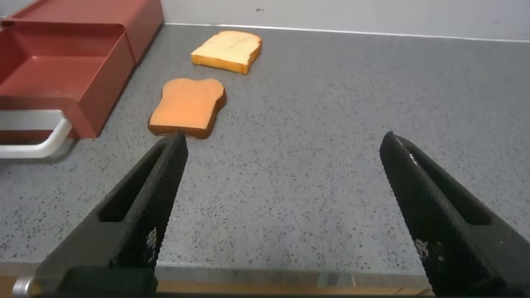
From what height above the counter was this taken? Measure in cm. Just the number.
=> 25
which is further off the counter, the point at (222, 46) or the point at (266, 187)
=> point at (222, 46)
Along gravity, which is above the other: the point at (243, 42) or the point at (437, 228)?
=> point at (437, 228)
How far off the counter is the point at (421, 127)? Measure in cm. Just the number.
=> 0
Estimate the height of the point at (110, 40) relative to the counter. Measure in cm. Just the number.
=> 5
